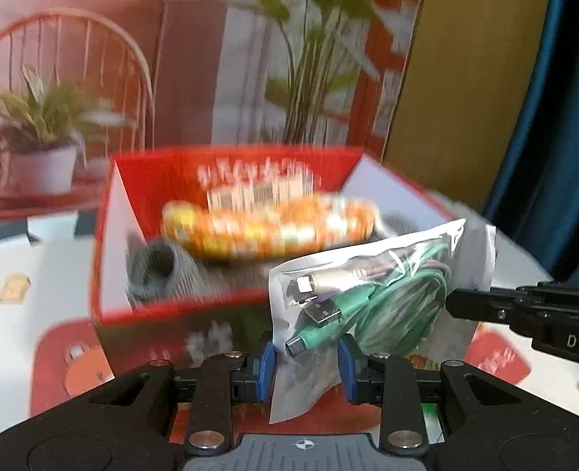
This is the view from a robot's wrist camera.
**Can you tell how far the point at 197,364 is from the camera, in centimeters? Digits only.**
17.3

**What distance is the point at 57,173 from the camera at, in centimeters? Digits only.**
49.4

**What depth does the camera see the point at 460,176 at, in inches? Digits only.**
27.7

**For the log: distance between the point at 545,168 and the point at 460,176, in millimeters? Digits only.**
210

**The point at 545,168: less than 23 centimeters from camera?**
no

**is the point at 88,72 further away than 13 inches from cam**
yes

